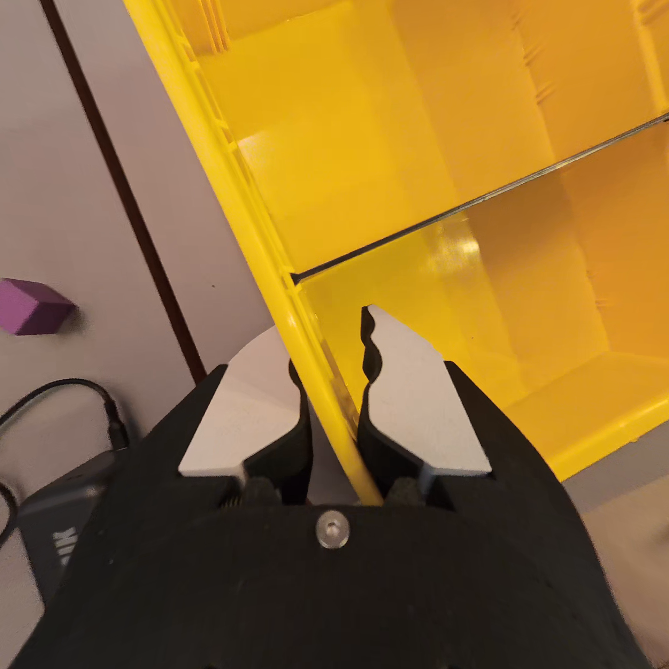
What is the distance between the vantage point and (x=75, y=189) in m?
0.185

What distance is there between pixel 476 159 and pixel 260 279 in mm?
179

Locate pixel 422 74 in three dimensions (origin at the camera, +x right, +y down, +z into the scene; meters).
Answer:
(0.054, -0.160, 0.173)

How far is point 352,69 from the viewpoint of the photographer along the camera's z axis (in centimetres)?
16.6

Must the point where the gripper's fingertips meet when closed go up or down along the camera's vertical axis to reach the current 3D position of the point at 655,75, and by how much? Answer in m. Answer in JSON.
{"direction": "up", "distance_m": 0.118}

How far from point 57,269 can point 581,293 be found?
1.189ft

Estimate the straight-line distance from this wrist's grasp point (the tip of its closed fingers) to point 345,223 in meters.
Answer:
0.066

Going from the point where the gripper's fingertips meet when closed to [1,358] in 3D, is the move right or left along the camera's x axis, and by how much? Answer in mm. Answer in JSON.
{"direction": "left", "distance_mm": 221}

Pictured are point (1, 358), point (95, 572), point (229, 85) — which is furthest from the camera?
point (1, 358)

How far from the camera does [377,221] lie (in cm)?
17.6

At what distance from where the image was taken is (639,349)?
192 millimetres

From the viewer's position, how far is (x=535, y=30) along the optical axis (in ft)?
0.558

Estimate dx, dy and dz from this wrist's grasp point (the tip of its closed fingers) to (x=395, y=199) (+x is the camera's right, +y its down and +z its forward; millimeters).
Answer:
(38, -74, 34)

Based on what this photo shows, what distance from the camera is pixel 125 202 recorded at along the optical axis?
0.626 feet

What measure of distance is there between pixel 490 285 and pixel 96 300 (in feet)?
0.878

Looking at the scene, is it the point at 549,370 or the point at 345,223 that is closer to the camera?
the point at 345,223

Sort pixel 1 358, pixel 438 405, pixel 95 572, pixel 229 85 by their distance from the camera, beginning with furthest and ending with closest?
pixel 1 358 > pixel 229 85 > pixel 438 405 > pixel 95 572

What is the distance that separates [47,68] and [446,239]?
28.0cm

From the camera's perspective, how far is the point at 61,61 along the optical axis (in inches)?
7.13

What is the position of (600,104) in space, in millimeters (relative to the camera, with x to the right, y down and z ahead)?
(152, -131, 160)

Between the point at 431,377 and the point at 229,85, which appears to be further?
the point at 229,85

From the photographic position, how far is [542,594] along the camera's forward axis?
0.137 feet

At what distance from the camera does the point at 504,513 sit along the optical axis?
55 mm

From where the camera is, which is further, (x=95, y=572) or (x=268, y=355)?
(x=268, y=355)

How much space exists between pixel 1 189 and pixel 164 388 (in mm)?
164

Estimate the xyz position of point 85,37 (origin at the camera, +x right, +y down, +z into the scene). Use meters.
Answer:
(-0.153, -0.183, 0.173)

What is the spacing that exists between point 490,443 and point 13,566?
0.315 m
